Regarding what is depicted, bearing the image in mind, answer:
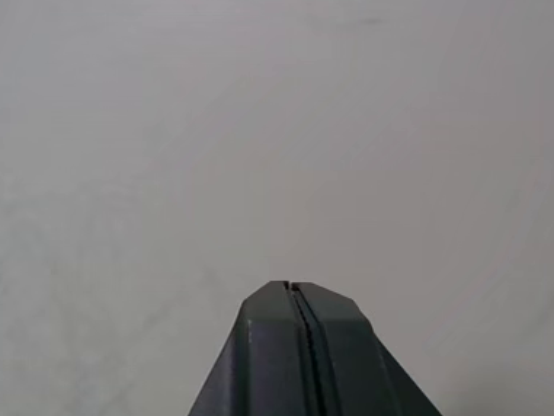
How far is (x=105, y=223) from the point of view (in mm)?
164

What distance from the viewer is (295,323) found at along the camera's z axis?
0.073 metres

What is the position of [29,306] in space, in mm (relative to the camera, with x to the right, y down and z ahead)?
(-66, 26, 148)

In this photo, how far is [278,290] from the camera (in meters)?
0.085

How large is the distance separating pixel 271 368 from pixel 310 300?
1.6 cm

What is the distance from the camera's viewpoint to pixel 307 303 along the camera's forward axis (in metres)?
0.079

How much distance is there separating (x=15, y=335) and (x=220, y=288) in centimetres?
5.5

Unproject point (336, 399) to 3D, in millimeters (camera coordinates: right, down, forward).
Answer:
(7, 22, 65)

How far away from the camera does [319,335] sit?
2.87 inches

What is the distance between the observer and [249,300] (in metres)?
0.081

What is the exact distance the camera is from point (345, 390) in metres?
0.066

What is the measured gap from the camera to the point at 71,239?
161 mm

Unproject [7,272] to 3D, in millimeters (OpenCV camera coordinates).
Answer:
(-76, 18, 155)

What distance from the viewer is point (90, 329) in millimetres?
141

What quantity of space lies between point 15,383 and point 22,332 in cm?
1.4
